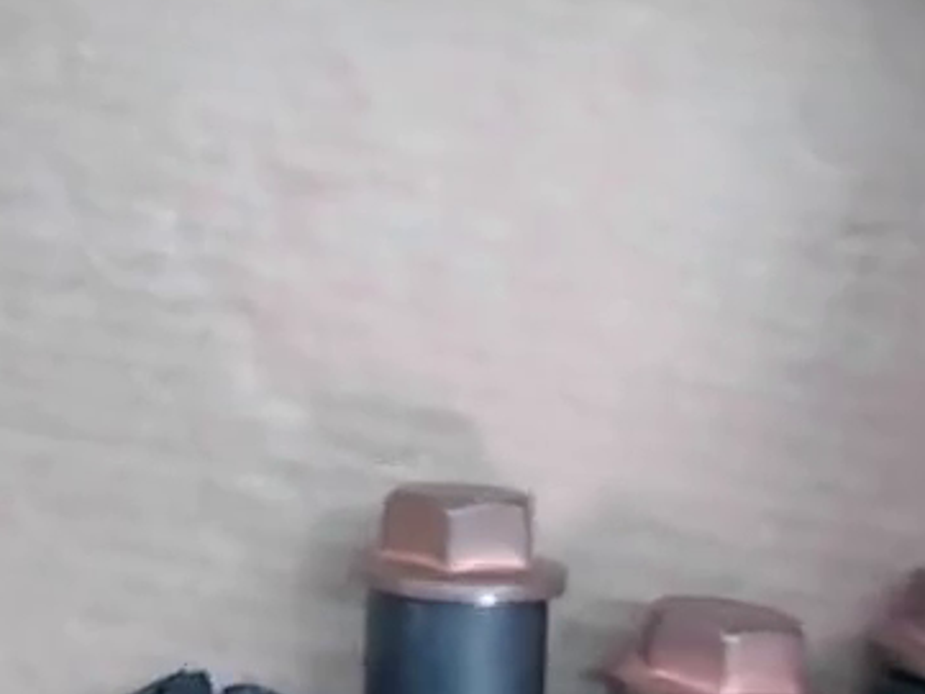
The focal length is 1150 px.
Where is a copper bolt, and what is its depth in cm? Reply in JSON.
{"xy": [457, 541], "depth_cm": 10.9}
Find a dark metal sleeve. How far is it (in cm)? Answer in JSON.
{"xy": [457, 669], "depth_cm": 11.0}
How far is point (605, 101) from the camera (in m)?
0.125
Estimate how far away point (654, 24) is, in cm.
12.4
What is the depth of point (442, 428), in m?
0.130
